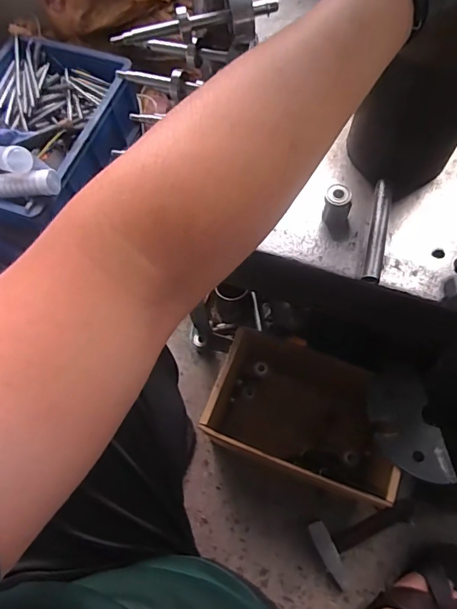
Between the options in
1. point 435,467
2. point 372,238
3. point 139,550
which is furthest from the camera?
point 435,467

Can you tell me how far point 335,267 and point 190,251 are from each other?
0.331 metres

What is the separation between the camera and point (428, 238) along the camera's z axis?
0.654 meters

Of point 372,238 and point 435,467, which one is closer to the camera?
point 372,238

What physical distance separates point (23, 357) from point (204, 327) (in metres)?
0.746

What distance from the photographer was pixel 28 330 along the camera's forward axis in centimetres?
18.8

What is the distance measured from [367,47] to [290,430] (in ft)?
2.342

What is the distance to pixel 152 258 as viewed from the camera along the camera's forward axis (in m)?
0.210

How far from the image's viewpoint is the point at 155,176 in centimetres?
20.6

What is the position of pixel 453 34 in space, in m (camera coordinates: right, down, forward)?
(0.190, -0.229, 0.366)

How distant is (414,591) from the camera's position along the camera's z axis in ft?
2.312

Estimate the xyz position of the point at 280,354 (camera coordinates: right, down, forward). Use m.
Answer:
(0.107, 0.103, 0.898)

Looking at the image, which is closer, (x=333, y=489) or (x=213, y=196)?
(x=213, y=196)

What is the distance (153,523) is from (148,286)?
358 mm

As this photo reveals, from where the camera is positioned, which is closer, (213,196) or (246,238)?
(213,196)

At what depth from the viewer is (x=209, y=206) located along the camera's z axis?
0.216 m

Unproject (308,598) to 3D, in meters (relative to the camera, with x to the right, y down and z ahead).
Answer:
(0.145, 0.529, 0.781)

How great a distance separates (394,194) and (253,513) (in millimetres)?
629

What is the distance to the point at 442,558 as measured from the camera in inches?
30.77

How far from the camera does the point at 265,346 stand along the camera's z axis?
2.986 ft

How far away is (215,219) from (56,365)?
10.3cm

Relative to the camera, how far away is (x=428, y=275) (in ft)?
1.688

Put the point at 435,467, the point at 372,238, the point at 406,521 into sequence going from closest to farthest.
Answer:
1. the point at 372,238
2. the point at 435,467
3. the point at 406,521
